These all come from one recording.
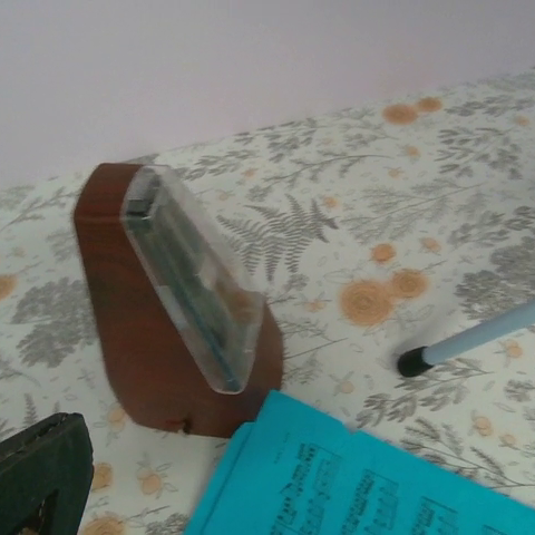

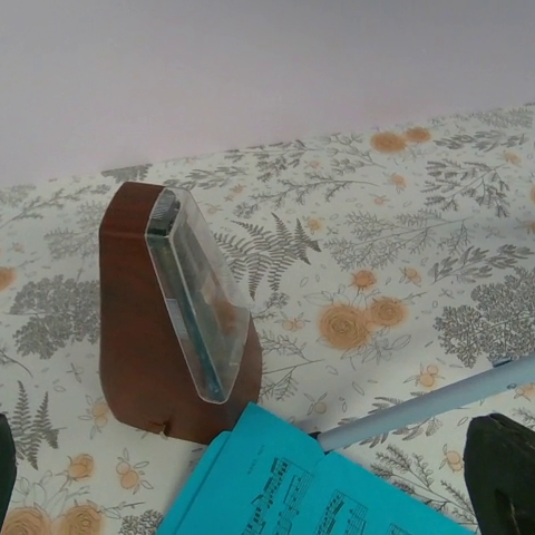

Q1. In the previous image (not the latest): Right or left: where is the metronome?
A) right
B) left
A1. B) left

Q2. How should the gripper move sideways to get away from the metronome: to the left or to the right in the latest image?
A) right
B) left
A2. A) right

